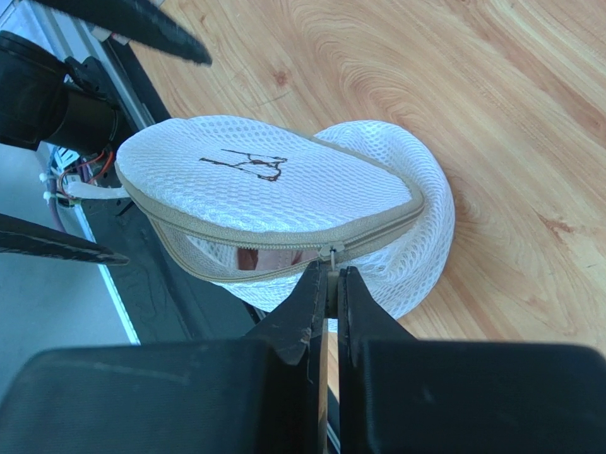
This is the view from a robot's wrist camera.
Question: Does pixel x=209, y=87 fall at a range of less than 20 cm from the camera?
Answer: nope

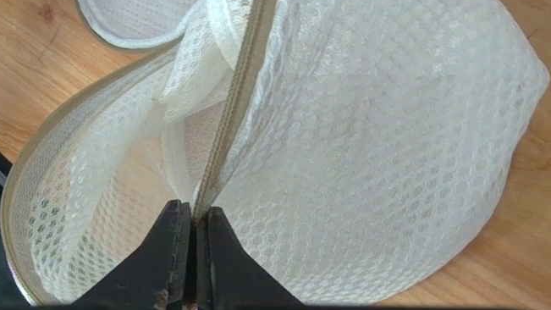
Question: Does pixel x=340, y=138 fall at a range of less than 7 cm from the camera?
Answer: nope

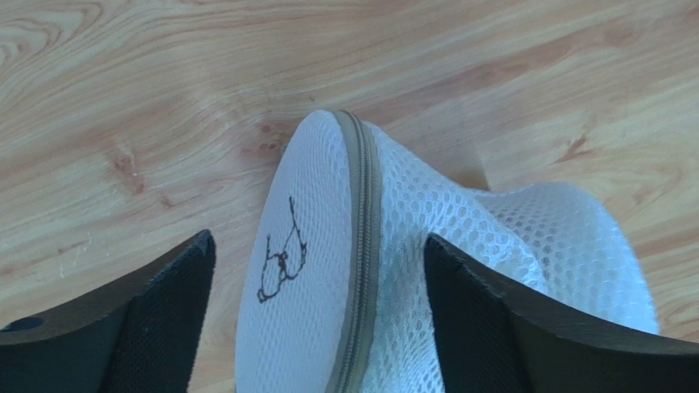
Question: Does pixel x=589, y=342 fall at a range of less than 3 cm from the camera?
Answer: nope

